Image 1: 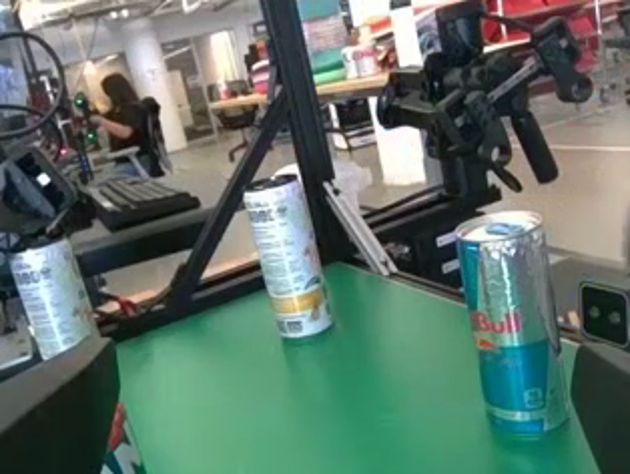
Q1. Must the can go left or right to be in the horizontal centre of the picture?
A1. left

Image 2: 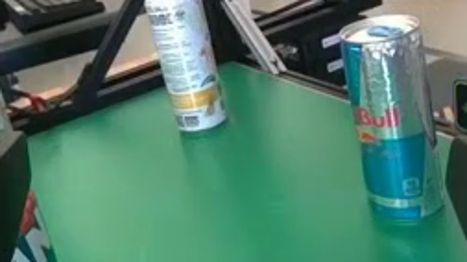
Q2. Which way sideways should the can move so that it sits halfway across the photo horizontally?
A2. left

